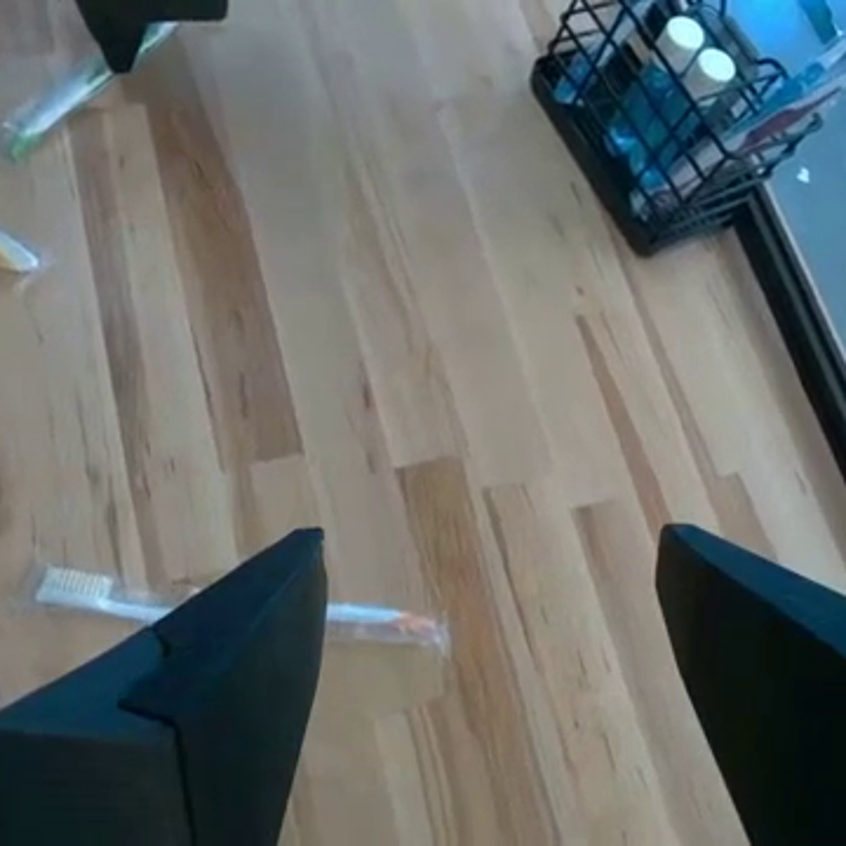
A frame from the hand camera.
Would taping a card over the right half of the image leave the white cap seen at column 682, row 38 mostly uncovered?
No
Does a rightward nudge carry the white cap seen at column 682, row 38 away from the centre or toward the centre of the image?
Away from the centre
